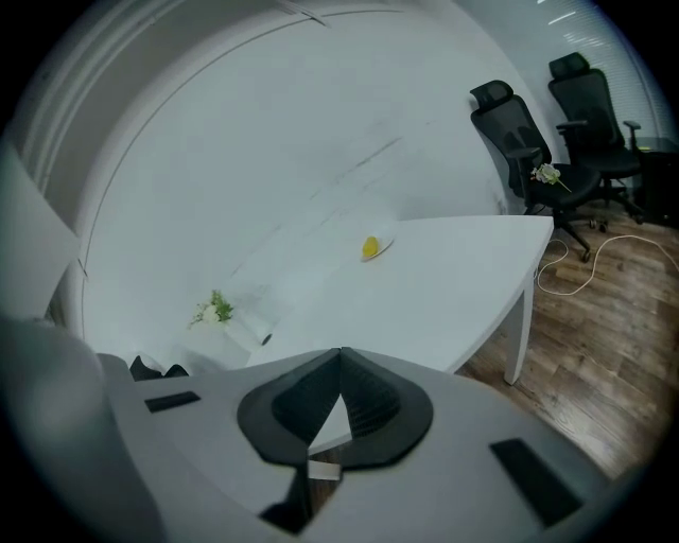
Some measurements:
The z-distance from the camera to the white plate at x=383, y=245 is 63 cm.
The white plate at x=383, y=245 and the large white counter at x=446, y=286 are 38 cm apart.
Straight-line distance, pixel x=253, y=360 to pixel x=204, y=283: 44 cm.
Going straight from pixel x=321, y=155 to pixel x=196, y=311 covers 92 cm.
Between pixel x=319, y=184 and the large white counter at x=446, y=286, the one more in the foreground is the large white counter at x=446, y=286.
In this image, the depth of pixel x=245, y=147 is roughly 55 cm.
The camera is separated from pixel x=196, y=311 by 59 cm.
